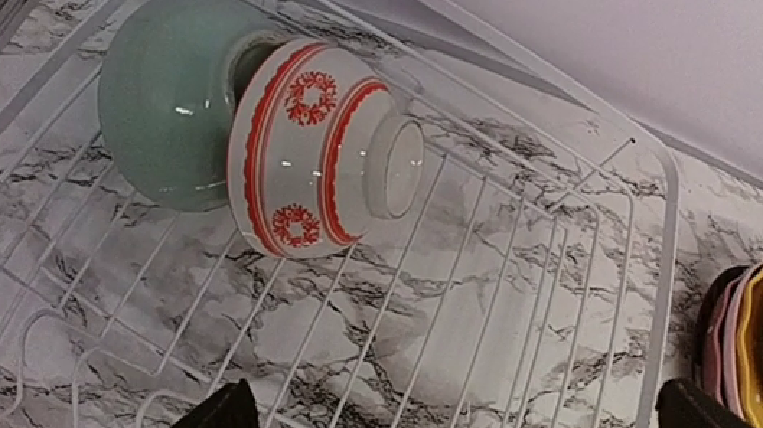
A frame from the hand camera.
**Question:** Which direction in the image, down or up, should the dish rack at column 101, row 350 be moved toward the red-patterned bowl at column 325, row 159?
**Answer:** up

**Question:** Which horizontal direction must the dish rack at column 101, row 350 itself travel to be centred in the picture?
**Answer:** right

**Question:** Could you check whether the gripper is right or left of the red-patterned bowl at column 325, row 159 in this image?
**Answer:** right

